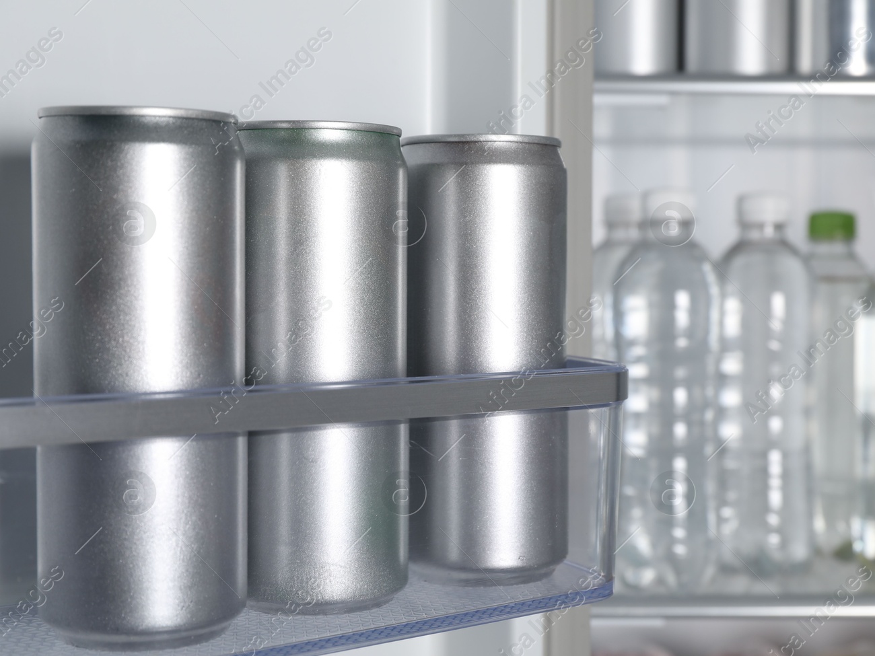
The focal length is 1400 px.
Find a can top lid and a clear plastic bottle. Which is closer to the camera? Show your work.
Can top lid: at (134, 111), depth ≈ 37.7 cm
Clear plastic bottle: at (669, 403), depth ≈ 77.2 cm
Compare the depths: 37.7 < 77.2
Answer: can top lid
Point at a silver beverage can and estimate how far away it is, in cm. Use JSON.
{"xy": [140, 339], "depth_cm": 37.9}
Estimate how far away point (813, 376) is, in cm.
73.8
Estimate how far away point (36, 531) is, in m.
0.383
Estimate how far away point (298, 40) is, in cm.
49.1
